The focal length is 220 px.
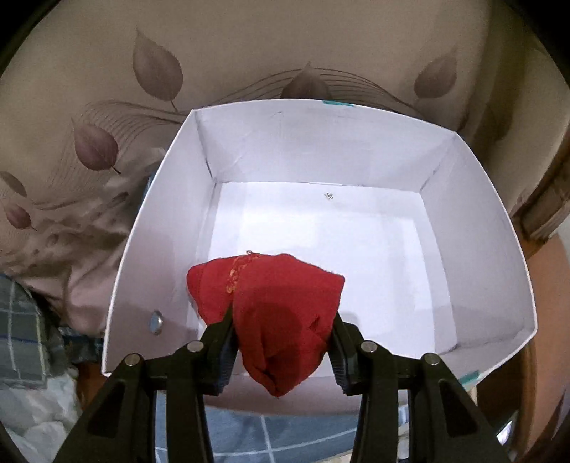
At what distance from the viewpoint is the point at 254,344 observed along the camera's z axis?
8.9cm

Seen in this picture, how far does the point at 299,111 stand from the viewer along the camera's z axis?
0.175 m

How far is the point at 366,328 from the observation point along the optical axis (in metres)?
0.186

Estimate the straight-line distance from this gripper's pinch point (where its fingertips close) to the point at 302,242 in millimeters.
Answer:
103

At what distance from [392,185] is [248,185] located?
182mm

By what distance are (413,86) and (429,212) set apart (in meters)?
0.161

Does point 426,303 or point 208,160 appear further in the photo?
point 208,160

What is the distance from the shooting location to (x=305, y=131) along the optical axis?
19.5 centimetres

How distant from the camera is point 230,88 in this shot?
186mm

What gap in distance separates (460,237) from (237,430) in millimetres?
288

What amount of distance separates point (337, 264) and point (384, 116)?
155 millimetres

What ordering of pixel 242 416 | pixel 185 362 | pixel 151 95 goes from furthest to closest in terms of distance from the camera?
1. pixel 151 95
2. pixel 242 416
3. pixel 185 362

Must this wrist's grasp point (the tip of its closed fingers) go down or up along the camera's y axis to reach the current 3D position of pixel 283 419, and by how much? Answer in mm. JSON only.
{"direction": "down", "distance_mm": 115}

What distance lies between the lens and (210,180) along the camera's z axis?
9.65 inches

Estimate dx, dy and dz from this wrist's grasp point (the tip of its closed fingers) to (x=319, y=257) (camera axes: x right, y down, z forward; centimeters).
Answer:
(3.8, -2.2, 8.6)

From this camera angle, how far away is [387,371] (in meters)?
0.062

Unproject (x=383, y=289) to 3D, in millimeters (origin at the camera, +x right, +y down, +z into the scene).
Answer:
(102, 45, 200)

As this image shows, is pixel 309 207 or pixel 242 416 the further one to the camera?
pixel 309 207

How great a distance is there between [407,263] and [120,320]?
0.260 meters

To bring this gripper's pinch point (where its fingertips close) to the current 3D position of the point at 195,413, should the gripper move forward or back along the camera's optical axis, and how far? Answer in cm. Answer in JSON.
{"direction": "back", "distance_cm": 8.4}

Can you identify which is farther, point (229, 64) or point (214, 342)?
point (229, 64)

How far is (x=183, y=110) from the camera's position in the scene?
20.5 cm

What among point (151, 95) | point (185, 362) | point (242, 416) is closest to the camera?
point (185, 362)

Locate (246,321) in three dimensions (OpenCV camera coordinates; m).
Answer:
(-0.015, 0.033, 0.092)

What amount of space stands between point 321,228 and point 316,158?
3.04 inches

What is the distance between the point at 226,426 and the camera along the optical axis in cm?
14.0

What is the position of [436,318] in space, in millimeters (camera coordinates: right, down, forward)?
(166, 79, 183)
